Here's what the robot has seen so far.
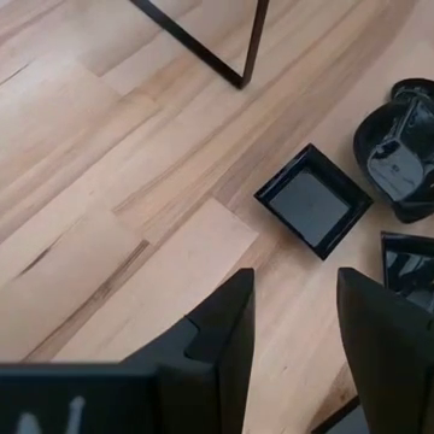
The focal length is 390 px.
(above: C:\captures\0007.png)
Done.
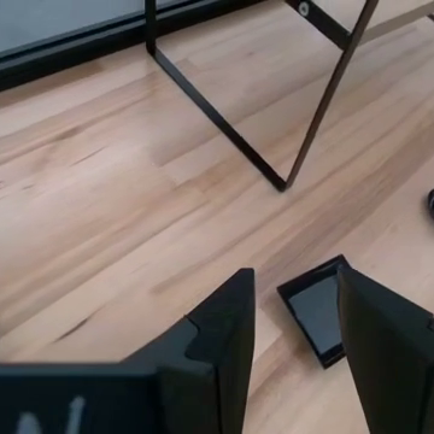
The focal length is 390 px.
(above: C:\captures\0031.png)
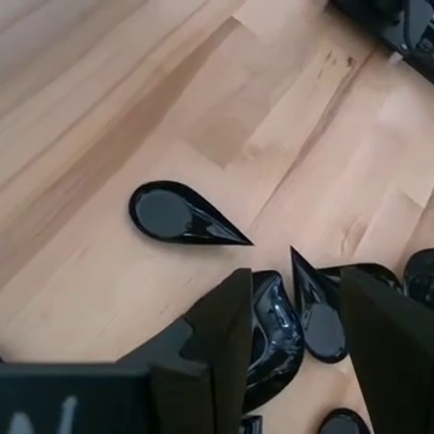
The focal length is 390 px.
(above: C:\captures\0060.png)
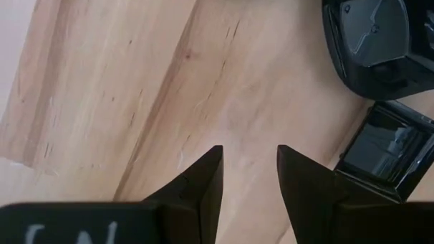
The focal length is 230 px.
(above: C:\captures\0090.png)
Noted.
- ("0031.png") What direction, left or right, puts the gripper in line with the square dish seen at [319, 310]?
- Right, that's it.
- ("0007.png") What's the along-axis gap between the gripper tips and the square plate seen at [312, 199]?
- Estimated 6.5 inches.
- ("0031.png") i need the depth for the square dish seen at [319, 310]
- Approximately 11.0 inches.
